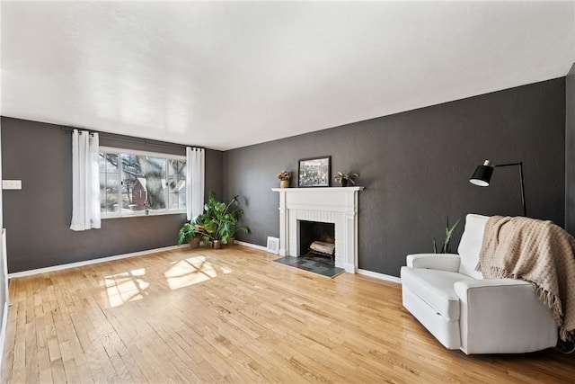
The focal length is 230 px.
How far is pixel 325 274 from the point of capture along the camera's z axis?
133 inches

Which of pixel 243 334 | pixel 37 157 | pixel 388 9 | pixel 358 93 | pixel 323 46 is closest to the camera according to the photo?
pixel 388 9

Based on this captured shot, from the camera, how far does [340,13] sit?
137 cm

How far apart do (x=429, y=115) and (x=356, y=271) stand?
7.69ft

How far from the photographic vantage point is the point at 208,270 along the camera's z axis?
361 cm

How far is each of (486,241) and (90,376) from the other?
322cm

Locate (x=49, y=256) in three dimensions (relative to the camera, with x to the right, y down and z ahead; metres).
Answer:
(-3.63, 0.99, 3.55)

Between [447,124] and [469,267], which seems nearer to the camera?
[469,267]

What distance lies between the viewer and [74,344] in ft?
6.06

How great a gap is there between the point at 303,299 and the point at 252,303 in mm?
568

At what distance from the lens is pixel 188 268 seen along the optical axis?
3.70m

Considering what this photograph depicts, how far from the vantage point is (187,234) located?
495 cm

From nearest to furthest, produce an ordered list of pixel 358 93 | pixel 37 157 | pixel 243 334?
pixel 243 334 → pixel 358 93 → pixel 37 157

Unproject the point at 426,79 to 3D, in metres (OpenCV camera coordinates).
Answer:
(1.32, -1.07, 2.21)

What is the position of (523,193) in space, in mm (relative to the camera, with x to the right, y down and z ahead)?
(2144, 16, 2113)

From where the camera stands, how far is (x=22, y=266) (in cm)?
334

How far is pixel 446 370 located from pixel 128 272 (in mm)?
3941

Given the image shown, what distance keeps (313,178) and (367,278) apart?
1800 millimetres

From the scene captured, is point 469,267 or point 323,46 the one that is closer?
point 323,46

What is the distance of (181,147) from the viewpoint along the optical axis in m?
5.06

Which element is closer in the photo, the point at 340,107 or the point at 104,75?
the point at 104,75

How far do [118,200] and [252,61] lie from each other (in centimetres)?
392

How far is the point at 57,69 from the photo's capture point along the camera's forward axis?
6.48 feet
